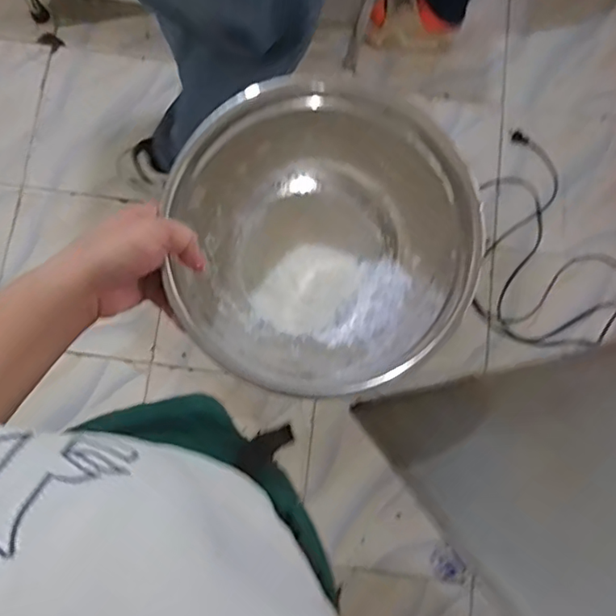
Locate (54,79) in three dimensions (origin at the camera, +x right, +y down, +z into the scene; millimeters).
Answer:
(-679, -604, 1452)

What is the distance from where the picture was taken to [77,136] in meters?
1.423

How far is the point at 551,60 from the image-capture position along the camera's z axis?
1.572 m

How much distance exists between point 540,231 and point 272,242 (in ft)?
3.736

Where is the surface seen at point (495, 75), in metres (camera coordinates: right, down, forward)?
(0.489, -0.613, 1.551)

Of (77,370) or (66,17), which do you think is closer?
(77,370)

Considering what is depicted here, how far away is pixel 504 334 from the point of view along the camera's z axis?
141.9cm

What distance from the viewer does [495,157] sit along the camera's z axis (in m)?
1.529

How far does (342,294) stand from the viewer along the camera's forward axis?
52.5 centimetres

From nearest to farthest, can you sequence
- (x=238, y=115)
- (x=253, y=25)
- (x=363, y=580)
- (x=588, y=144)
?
(x=238, y=115)
(x=253, y=25)
(x=363, y=580)
(x=588, y=144)

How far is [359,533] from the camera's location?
1279 millimetres

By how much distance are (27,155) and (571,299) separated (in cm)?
143.5

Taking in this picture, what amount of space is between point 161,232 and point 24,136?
1.298 meters

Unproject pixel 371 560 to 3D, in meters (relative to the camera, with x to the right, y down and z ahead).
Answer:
(0.140, 0.577, 1.265)

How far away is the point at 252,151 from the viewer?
1.542ft

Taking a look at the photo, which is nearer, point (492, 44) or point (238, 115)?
point (238, 115)

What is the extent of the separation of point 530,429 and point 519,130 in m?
1.219

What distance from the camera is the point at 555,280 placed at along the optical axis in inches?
57.26

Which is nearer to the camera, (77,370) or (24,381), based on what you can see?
(24,381)

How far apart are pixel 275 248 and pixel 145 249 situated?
186 millimetres

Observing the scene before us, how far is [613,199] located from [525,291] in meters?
0.337

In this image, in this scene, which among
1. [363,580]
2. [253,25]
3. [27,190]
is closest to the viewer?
[253,25]

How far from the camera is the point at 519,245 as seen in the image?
1.471 m
